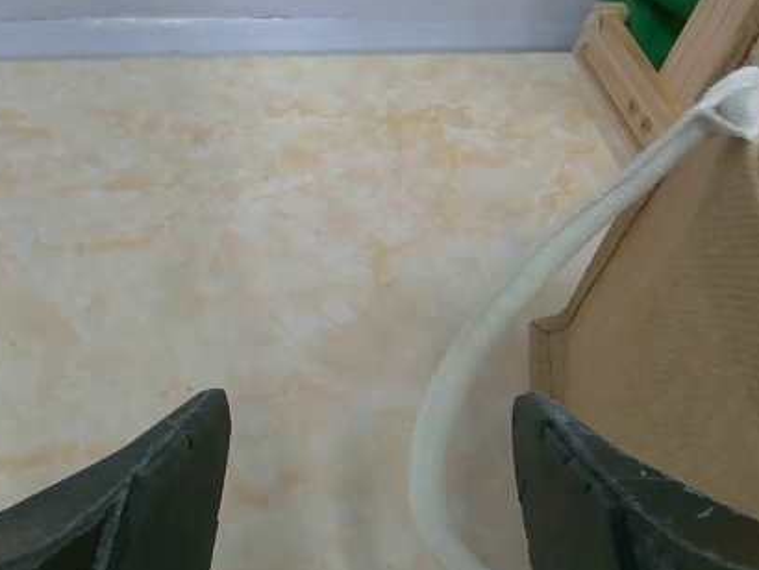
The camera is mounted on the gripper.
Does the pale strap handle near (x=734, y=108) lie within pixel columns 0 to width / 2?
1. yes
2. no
2.
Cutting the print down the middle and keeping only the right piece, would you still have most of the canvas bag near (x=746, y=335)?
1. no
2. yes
2.
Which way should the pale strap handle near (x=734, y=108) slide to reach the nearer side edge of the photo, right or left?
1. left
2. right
2.
